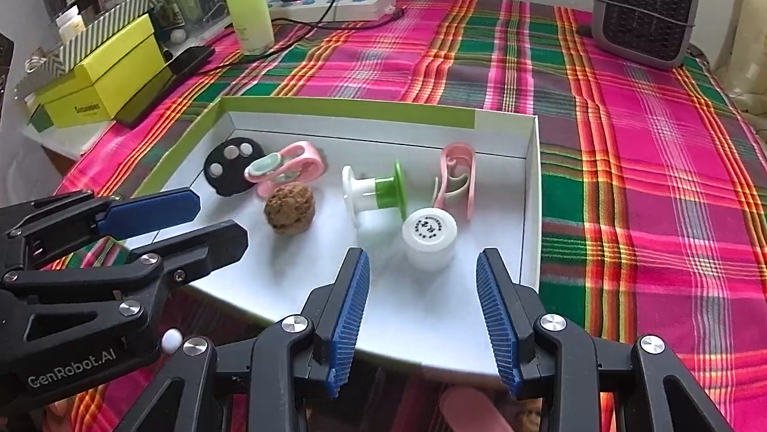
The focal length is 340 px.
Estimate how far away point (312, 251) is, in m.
0.18
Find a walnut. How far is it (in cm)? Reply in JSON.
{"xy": [290, 204], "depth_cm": 17.4}
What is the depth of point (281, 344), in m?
0.07
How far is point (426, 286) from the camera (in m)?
0.16
